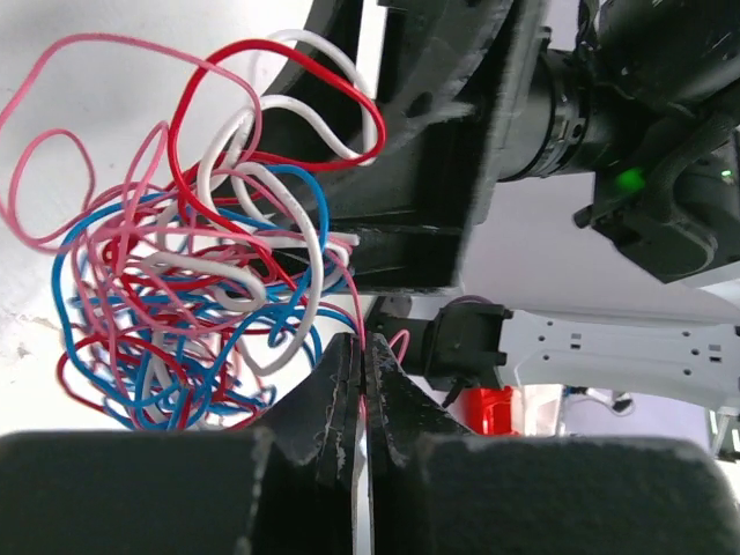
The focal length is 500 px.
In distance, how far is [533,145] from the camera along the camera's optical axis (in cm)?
19.8

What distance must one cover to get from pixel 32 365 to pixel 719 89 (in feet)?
1.036

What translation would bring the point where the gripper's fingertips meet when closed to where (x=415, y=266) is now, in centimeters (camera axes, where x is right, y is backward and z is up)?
(1.8, -3.5, 2.5)

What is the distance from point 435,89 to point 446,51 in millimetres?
10

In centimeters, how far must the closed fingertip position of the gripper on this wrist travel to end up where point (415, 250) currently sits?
4.7

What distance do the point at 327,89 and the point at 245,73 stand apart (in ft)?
0.761

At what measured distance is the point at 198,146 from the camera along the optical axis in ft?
1.053

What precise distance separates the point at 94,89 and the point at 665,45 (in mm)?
259

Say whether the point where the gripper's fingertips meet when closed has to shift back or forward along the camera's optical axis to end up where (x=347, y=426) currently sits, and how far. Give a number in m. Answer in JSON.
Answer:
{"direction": "back", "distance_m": 0.069}

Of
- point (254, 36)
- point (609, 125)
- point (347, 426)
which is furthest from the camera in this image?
point (254, 36)

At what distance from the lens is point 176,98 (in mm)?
300

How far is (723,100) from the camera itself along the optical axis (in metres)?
0.194

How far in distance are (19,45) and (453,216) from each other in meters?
0.207

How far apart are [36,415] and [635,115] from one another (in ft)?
0.986

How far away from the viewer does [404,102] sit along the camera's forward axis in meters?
0.144

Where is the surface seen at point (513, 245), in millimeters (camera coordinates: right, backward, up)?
(229, -786, 49)

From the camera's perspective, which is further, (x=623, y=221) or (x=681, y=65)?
(x=623, y=221)

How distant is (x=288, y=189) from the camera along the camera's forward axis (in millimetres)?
155

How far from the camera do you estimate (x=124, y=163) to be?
0.268 meters

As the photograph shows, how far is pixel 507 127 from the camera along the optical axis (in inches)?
6.14

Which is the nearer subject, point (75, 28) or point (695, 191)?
point (695, 191)

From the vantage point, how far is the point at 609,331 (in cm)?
45.2

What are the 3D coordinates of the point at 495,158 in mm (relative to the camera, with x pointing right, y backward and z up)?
(41, -160, 38)

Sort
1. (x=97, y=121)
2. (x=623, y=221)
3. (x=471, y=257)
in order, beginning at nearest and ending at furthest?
(x=623, y=221)
(x=97, y=121)
(x=471, y=257)

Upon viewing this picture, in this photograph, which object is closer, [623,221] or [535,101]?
[535,101]

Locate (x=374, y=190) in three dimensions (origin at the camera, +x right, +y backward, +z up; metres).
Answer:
(0.002, -0.166, 0.029)

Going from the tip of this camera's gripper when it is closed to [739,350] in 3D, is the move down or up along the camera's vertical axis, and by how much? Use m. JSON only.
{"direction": "down", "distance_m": 0.038}
